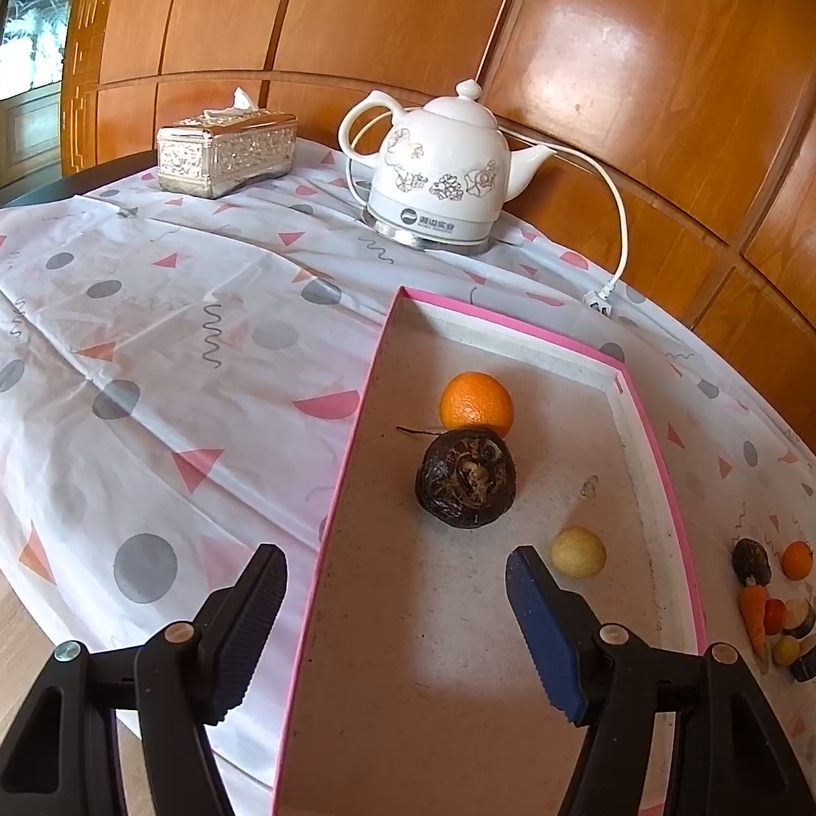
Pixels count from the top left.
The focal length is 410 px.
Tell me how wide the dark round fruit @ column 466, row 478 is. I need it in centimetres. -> Probably around 4.5 centimeters.
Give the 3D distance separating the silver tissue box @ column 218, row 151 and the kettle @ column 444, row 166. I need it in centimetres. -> Straight line: 26.1 centimeters.
